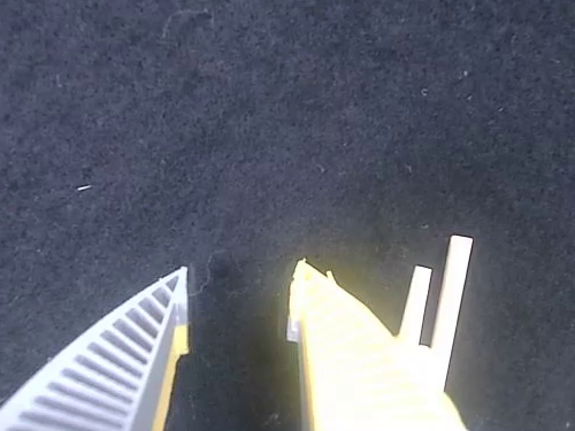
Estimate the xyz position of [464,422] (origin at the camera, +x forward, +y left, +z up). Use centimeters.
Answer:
(15.6, -5.1, -6.0)

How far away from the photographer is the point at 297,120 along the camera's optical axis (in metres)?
0.139

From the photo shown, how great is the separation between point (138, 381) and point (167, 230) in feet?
0.172

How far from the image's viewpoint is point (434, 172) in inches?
5.89

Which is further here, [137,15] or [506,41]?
[506,41]

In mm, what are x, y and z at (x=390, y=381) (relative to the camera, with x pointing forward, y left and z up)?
(93, -18, -29)

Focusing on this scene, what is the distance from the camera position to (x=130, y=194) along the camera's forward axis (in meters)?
0.130

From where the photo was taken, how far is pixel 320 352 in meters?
0.099

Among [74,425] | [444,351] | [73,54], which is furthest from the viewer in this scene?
[444,351]

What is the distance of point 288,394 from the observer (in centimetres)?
14.2

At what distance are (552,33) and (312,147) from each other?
3.11 inches

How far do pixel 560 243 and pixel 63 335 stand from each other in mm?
142

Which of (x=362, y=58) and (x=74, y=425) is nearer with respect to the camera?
(x=74, y=425)

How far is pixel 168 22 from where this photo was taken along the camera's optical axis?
13.0cm

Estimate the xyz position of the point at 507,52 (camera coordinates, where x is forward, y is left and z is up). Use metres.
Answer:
(0.153, -0.062, 0.046)

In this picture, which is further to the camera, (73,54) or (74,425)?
(73,54)

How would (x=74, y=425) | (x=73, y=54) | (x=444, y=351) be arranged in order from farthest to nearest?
(x=444, y=351) > (x=73, y=54) > (x=74, y=425)

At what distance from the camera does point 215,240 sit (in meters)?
0.136

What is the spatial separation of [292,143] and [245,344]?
2.17 inches

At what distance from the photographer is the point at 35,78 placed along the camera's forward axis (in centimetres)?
12.3

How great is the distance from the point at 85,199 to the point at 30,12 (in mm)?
47

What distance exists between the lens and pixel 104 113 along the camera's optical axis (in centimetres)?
12.8

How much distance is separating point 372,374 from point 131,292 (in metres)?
0.067
